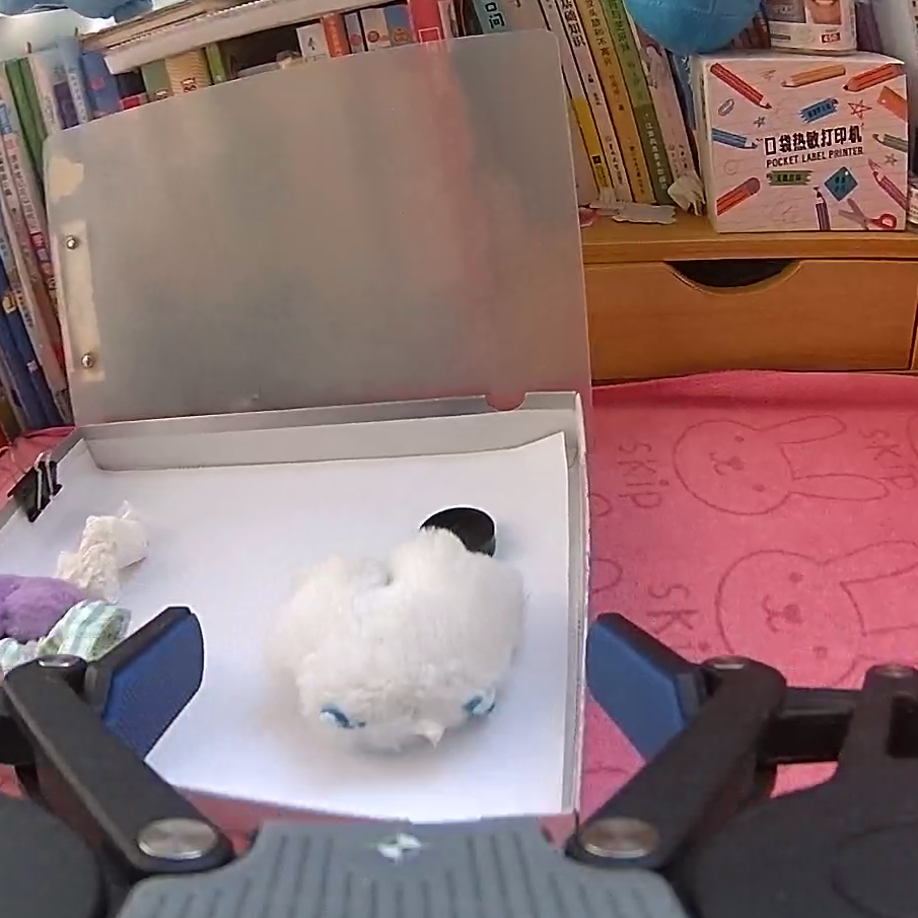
| the white fluffy plush grip opening (cm) | 8.9 |
| the white carton/the white fluffy plush farther from lens | white carton |
